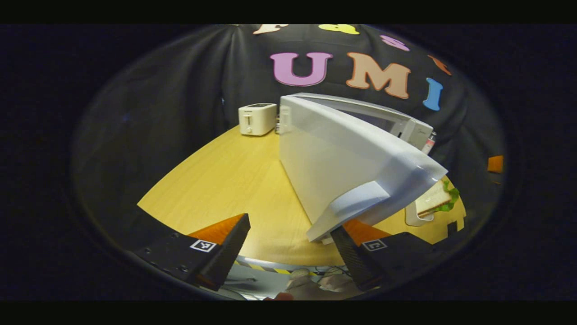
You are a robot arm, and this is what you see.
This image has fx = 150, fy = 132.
Along the camera's viewing axis, the white toaster near <257, 118> is 555mm out.
The door near <342, 162> appears at a camera distance of 141mm.
The distance from the camera to the point at <329, 159> is 166mm.
In the depth comparison of the point at <264, 259> and the point at <362, 201>, the closer one is the point at <362, 201>.
The depth at the point at <408, 137> is 286mm.
The depth at the point at <275, 123> is 693mm.
Of the point at <238, 209> and the point at <238, 159>, the one farther from the camera is the point at <238, 159>.
The real-world distance between the white toaster near <257, 118> and the door near <342, 162> is approximately 502mm.
